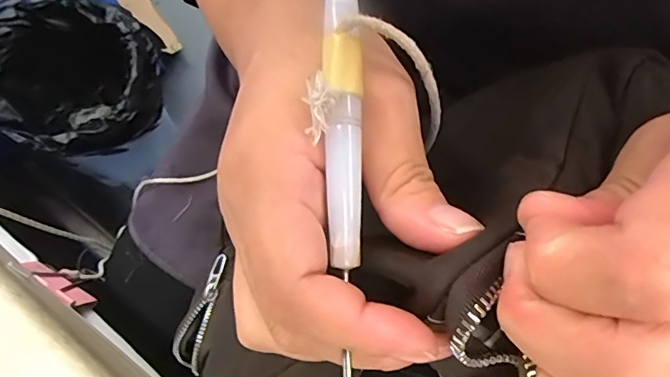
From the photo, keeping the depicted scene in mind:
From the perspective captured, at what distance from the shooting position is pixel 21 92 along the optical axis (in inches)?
38.11

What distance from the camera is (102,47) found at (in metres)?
1.035

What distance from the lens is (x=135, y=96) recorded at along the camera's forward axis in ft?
2.733

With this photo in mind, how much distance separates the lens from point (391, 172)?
5.71 inches

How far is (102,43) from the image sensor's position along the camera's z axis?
1027mm

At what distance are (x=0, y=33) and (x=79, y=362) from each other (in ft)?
2.948

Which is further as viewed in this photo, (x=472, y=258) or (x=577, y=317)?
(x=472, y=258)

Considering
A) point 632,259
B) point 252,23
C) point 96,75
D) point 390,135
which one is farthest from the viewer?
point 96,75

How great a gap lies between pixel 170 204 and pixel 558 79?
28.3cm

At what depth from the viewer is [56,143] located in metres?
0.800

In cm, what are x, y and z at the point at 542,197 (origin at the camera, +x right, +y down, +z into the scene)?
(5.3, 0.3, 12.0)

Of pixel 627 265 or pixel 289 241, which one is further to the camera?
pixel 289 241

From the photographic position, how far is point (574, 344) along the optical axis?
0.096 m

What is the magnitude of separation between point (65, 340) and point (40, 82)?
91.1 centimetres

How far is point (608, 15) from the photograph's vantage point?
6.46 inches

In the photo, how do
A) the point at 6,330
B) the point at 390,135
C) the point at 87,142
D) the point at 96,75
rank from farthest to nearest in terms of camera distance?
the point at 96,75, the point at 87,142, the point at 6,330, the point at 390,135

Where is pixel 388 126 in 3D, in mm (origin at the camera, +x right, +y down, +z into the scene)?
(17, -18, 148)

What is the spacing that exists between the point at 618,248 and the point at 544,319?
24 mm

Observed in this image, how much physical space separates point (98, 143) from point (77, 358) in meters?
0.674

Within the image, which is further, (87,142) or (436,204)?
(87,142)

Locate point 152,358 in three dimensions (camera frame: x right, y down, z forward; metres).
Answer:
(-0.122, 0.117, 0.334)

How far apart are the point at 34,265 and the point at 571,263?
0.358 m

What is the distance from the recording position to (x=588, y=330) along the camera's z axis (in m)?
0.096
